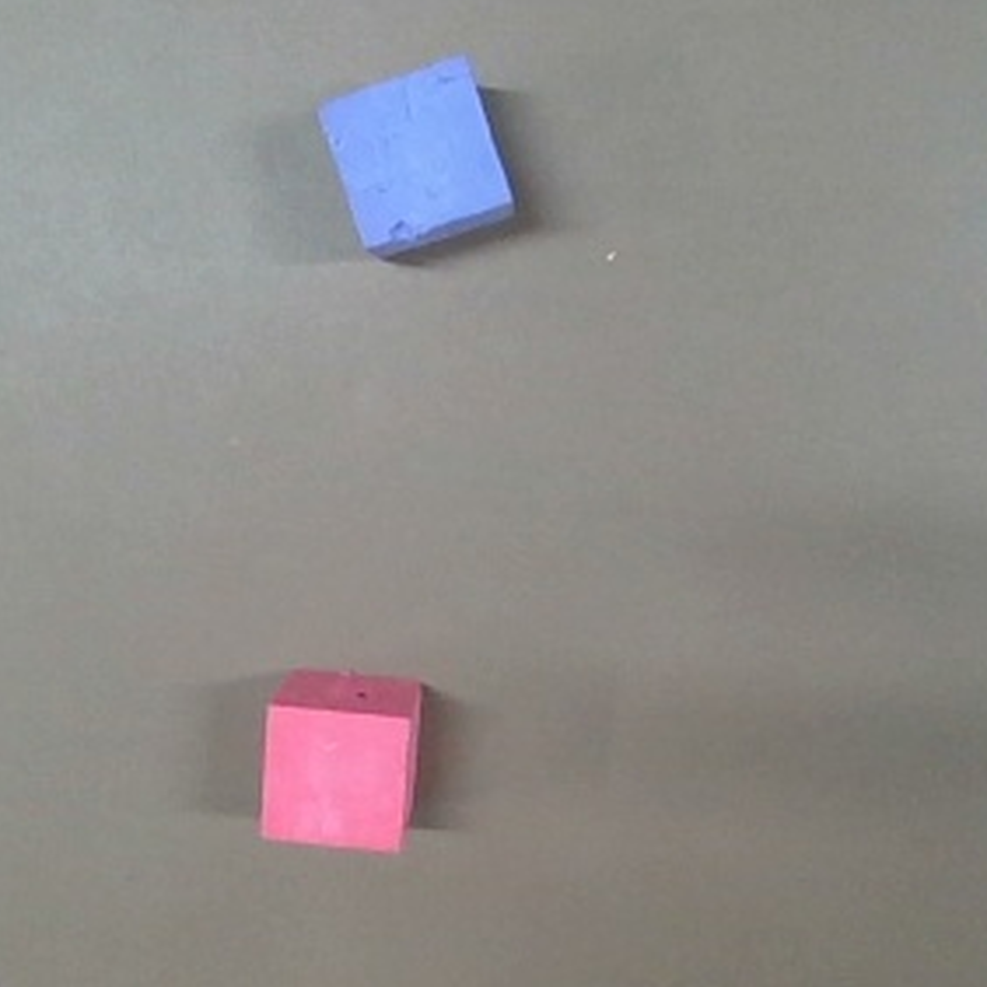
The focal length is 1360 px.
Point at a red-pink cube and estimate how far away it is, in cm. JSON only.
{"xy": [341, 729], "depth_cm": 55.9}
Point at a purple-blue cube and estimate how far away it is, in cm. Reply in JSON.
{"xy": [411, 141], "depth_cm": 52.3}
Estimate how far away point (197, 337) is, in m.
0.59
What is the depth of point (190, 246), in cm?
58.7
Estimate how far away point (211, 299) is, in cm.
59.0
